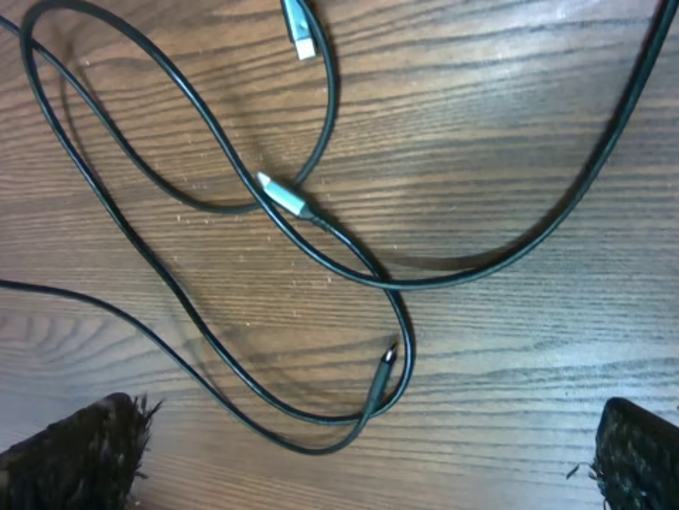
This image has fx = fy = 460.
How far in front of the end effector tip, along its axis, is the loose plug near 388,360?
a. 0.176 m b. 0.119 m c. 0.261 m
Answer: b.
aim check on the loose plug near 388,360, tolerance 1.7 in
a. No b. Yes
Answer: a.
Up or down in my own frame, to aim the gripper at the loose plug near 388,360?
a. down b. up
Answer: a.
